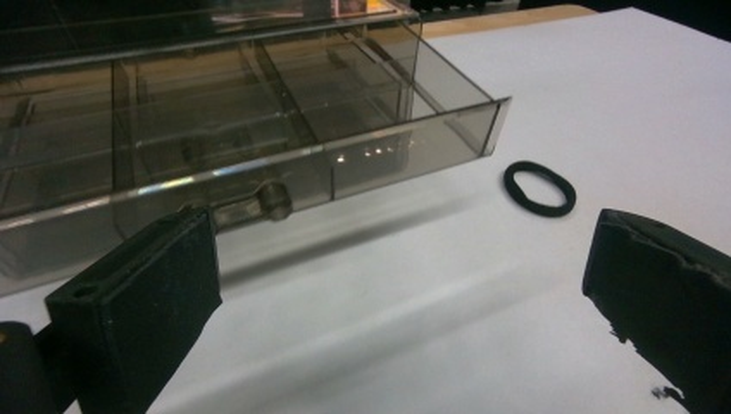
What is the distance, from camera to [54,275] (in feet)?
0.350

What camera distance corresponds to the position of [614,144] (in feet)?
0.993

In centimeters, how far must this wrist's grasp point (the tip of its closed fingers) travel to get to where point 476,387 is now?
10.0

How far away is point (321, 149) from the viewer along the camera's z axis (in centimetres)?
13.2

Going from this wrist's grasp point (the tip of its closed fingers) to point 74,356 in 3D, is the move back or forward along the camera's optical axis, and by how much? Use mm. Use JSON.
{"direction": "back", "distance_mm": 58}

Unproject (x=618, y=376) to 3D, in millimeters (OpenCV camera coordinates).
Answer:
(117, 79, 172)

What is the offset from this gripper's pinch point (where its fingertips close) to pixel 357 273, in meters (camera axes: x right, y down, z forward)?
(-0.014, 0.030, 0.097)

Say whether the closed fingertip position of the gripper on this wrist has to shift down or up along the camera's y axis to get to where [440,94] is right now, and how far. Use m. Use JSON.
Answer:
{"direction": "up", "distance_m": 0.064}

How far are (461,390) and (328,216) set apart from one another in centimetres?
12.6

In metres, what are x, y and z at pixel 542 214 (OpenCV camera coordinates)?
(0.115, 0.005, 0.243)

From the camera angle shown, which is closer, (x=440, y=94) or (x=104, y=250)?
(x=104, y=250)

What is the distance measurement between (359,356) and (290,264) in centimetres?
6.6

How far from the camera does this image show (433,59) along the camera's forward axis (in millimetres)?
186

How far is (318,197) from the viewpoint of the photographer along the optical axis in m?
0.146

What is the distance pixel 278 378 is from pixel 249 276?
0.061 meters

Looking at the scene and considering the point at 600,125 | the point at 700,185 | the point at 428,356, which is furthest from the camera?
the point at 600,125

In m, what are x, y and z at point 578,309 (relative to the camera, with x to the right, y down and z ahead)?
(0.112, 0.054, 0.196)

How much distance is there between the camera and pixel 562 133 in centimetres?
31.2

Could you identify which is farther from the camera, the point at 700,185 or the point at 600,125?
the point at 600,125

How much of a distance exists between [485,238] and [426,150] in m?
0.097

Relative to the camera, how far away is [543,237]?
0.760 ft

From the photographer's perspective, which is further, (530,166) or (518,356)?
(530,166)

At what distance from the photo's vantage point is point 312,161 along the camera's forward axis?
0.133 m

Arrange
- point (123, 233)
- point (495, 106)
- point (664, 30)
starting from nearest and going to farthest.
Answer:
1. point (123, 233)
2. point (495, 106)
3. point (664, 30)

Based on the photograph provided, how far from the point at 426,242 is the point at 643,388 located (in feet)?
0.404

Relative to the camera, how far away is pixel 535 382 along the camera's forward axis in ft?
0.557
